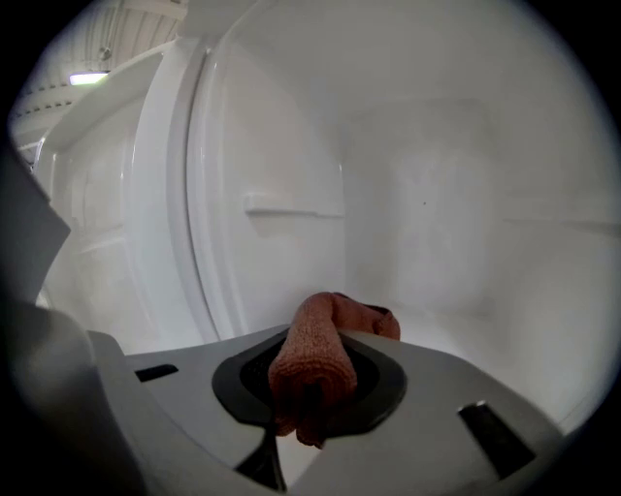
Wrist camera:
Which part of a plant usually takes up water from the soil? The roots
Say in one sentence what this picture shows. A gripper holds a reddish-brown cloth in front of an empty-looking white compartment.
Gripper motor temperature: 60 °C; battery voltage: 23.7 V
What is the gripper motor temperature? The gripper motor temperature is 60 °C.
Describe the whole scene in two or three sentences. The view is through a round, wide-angle lens, with a grey and black gripper holding a reddish-brown cloth at the bottom. Beyond it is a smooth white enclosure that looks empty, with what looks like an open white door on the left. A ceiling with a bright light shows in the upper left corner.
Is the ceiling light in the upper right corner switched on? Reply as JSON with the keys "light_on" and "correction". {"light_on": true, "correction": "The ceiling light is in the upper left, not the upper right."}
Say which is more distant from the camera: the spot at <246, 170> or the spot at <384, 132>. spot at <384, 132>
